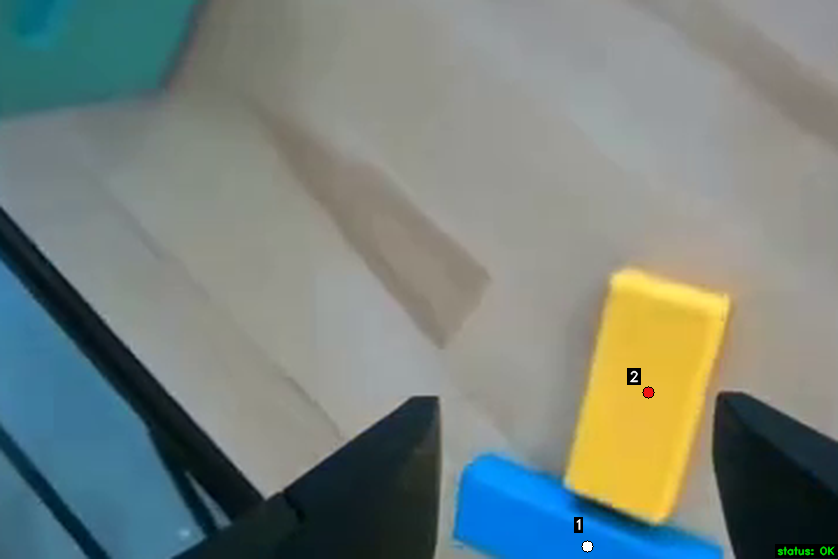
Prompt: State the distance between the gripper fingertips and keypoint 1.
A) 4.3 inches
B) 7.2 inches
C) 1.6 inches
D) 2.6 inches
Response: A)

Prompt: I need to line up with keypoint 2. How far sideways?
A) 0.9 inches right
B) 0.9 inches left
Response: A)

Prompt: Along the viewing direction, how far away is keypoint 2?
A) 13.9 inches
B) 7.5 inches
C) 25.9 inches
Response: B)

